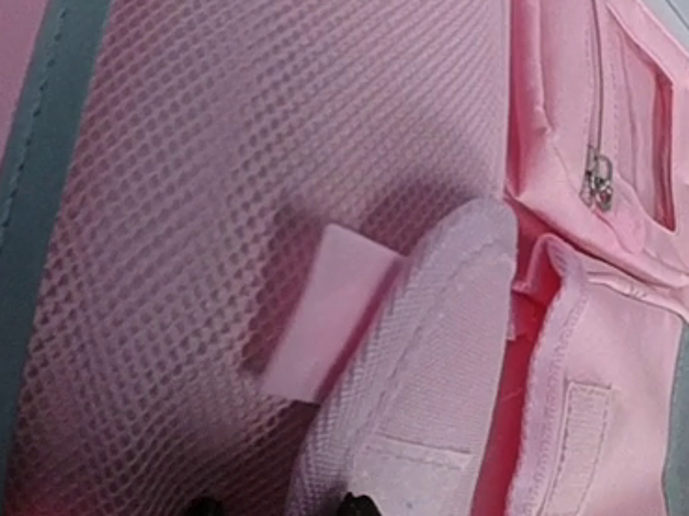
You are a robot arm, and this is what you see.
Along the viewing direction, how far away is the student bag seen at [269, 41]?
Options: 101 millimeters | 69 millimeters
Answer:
101 millimeters
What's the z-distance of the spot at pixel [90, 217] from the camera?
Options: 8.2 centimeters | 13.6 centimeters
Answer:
8.2 centimeters
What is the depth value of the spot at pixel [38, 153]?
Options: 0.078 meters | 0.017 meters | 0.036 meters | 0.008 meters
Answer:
0.078 meters
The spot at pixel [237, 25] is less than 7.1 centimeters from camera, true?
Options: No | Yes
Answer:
No
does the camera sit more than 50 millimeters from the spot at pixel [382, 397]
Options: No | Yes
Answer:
Yes
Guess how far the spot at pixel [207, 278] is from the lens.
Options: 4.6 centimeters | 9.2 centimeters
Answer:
9.2 centimeters
